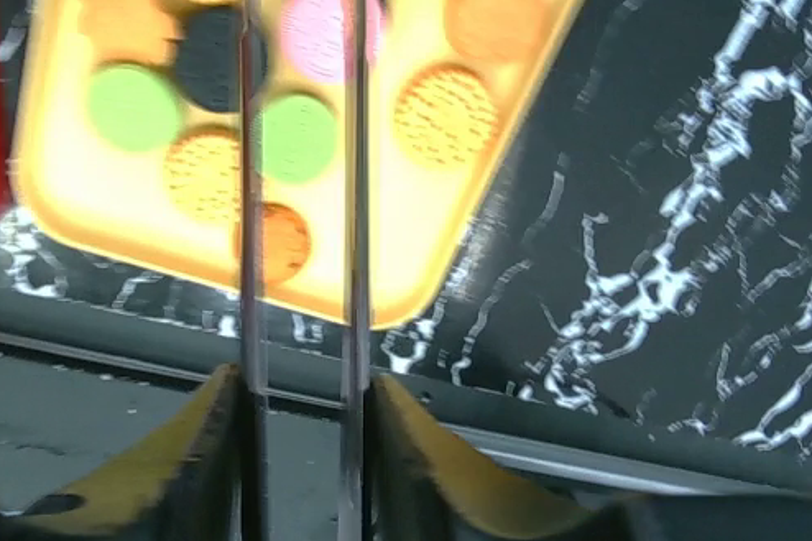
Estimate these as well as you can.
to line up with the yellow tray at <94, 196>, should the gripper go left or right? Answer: left
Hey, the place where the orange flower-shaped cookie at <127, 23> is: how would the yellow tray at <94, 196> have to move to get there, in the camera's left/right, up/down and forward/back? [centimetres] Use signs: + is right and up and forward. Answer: [+3.1, +6.5, -5.1]
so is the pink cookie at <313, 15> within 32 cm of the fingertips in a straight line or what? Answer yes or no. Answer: Yes.
